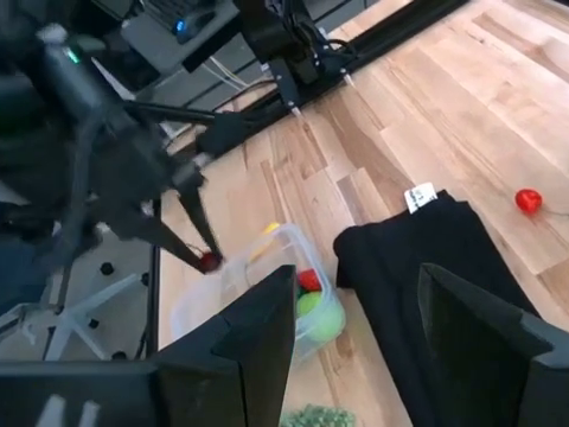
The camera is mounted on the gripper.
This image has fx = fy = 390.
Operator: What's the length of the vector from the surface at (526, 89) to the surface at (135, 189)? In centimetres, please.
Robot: 47.6 centimetres
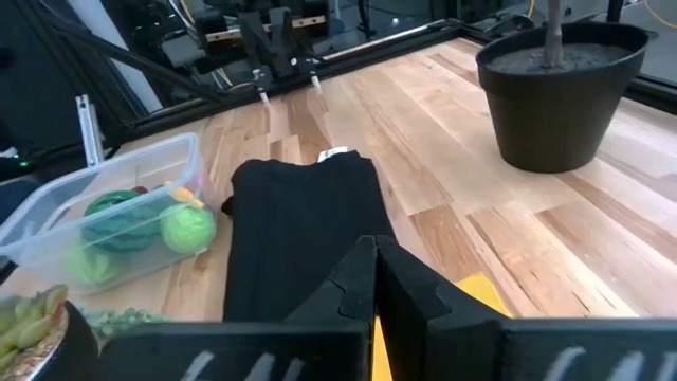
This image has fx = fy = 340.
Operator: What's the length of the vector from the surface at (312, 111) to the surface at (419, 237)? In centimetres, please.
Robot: 35.8 centimetres
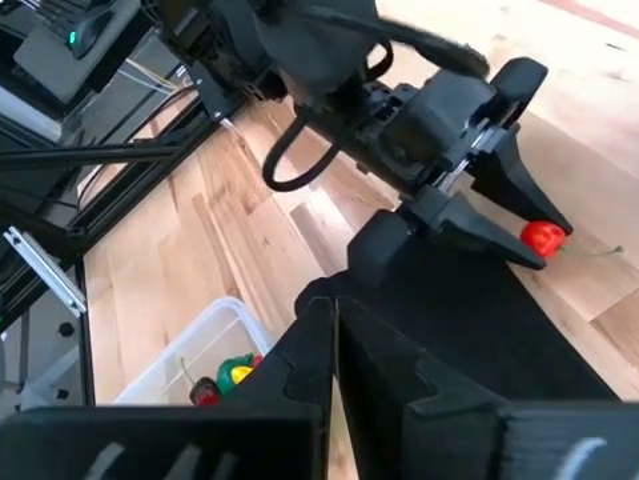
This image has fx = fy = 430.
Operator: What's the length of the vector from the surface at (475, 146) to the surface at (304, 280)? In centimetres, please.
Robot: 19.7 centimetres
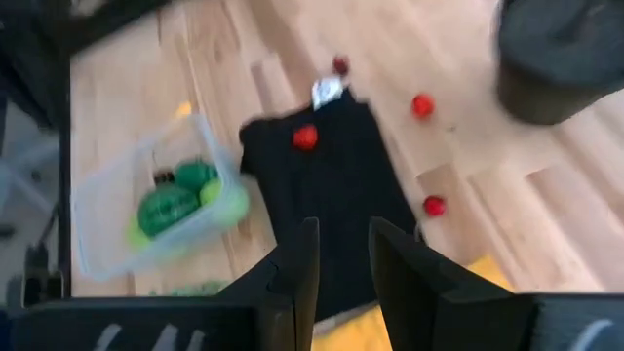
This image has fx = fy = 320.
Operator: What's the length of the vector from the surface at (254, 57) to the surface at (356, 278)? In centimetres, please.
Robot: 33.8 centimetres
